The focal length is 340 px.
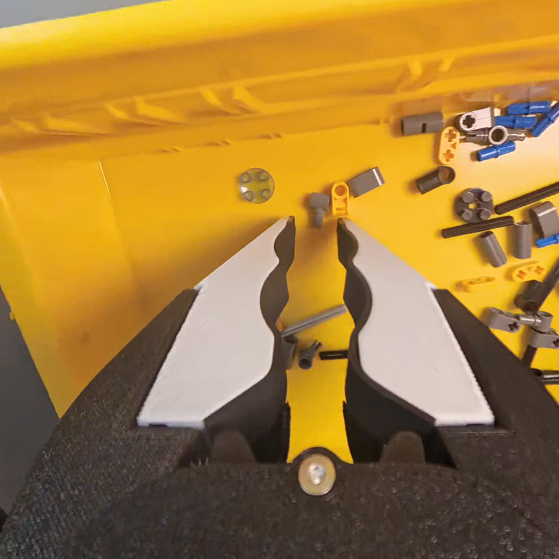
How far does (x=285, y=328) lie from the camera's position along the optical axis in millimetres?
176

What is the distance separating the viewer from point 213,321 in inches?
3.45

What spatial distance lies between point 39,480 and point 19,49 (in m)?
0.067

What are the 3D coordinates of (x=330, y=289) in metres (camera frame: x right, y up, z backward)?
(0.027, -0.004, -0.167)

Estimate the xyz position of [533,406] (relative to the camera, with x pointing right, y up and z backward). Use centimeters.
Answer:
(4.9, -2.4, -6.1)

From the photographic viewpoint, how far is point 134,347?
0.083 m

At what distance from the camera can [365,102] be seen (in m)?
0.101

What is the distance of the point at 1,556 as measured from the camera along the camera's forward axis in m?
0.055

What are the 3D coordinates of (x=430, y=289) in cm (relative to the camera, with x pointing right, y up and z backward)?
(4.3, -0.2, -9.0)

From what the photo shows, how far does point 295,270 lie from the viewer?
16.6cm

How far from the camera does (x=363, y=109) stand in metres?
0.109

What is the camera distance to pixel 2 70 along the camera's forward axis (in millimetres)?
58

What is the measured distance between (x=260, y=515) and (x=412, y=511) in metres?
0.021

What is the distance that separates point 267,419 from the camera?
0.079 meters

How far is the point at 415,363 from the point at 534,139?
123 mm

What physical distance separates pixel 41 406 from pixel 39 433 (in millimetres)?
22
